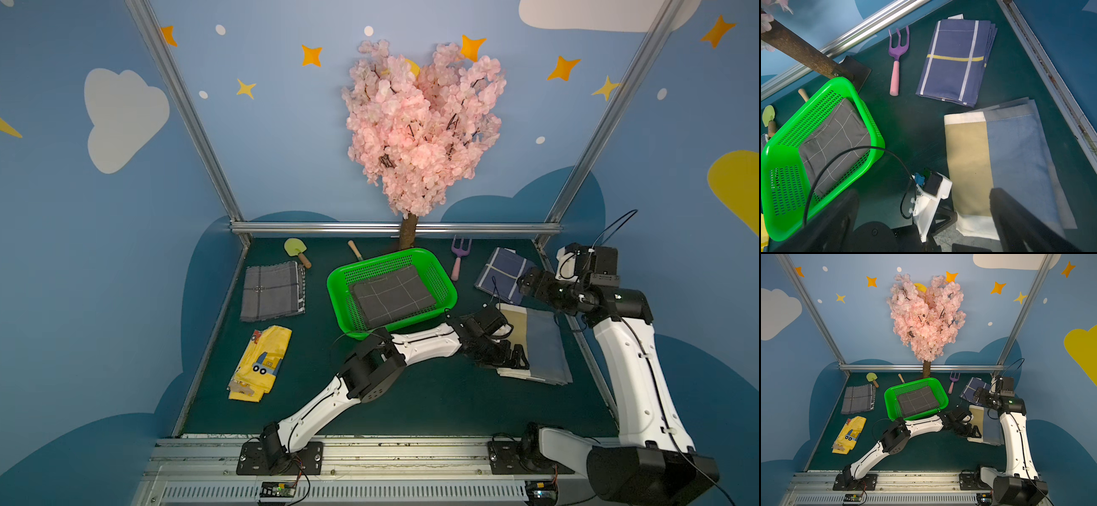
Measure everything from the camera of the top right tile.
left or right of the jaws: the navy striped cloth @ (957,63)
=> right
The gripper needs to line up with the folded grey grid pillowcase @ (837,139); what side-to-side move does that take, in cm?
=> 26.2 centimetres to the left
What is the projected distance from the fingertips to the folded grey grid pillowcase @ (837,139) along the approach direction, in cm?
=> about 30.7 centimetres
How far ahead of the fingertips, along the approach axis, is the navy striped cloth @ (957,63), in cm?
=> about 34.4 centimetres
